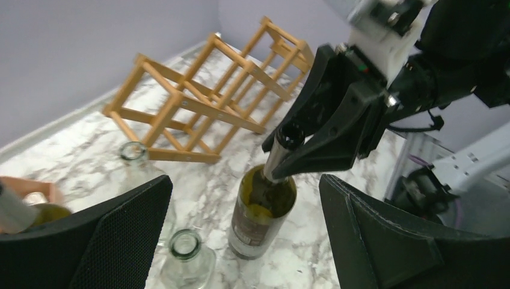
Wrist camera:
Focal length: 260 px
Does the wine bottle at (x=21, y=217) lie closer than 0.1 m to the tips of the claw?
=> no
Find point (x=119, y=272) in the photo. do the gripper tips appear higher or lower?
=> higher
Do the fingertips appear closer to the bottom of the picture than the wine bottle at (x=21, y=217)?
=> no
